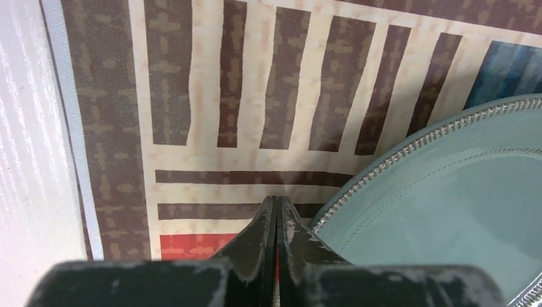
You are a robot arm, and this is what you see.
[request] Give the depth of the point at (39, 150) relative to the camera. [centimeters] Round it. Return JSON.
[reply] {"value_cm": 12}
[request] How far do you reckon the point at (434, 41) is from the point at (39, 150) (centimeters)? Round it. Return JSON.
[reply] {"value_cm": 16}
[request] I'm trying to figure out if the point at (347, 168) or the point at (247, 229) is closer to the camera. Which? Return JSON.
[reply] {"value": "point at (247, 229)"}
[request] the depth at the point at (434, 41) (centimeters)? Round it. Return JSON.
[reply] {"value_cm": 12}
